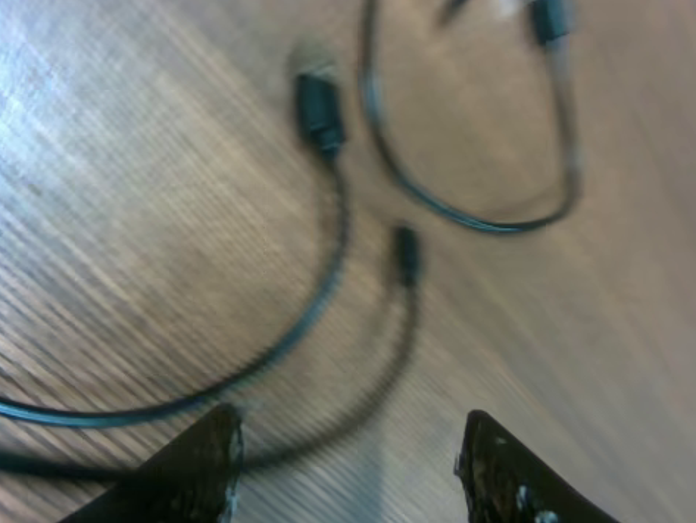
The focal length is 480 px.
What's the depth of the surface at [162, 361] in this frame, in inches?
~4.8 inches
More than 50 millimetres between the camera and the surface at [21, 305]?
yep
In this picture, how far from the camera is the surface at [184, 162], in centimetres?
~12.5 centimetres
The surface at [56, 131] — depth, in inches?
~4.4 inches
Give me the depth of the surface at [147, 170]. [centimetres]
~12.1 centimetres
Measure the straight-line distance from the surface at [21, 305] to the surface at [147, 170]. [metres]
~0.042 metres
